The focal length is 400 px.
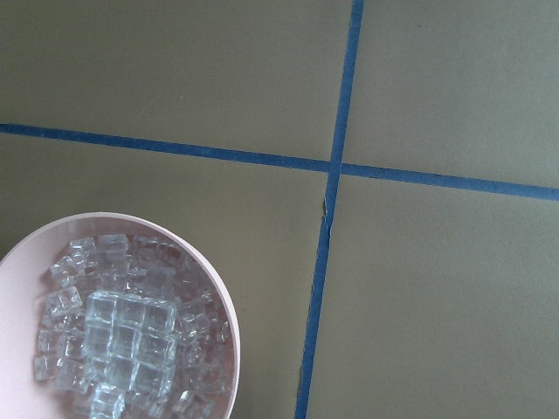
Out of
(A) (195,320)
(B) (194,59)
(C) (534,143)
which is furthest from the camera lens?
(B) (194,59)

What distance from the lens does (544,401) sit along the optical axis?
1.110 ft

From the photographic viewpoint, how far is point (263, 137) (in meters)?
0.375

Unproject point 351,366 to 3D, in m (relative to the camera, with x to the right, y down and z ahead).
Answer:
(0.063, 0.140, 0.358)

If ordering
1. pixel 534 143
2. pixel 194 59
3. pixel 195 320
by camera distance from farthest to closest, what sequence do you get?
pixel 194 59
pixel 534 143
pixel 195 320

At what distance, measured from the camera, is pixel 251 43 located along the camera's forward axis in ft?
1.244

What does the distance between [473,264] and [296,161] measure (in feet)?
0.588

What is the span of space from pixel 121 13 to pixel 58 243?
0.233 metres

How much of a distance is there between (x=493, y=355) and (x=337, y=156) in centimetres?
21.8

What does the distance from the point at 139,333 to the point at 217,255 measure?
9.5 cm

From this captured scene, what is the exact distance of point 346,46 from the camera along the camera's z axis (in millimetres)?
368

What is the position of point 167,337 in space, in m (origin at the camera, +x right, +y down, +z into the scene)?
(-0.090, 0.102, 0.320)

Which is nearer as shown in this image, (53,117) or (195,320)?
(195,320)

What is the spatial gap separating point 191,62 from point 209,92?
0.035 m

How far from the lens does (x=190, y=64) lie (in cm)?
38.6

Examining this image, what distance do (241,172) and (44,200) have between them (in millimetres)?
200

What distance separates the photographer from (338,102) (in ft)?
1.206

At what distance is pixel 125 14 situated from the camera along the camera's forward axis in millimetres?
396

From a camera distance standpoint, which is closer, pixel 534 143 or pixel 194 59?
pixel 534 143

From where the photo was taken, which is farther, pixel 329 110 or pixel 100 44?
pixel 100 44

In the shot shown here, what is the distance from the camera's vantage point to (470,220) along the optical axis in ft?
1.151

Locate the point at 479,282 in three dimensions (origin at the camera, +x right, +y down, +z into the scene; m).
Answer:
(0.172, 0.064, 0.348)

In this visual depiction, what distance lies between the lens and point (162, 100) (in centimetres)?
38.8
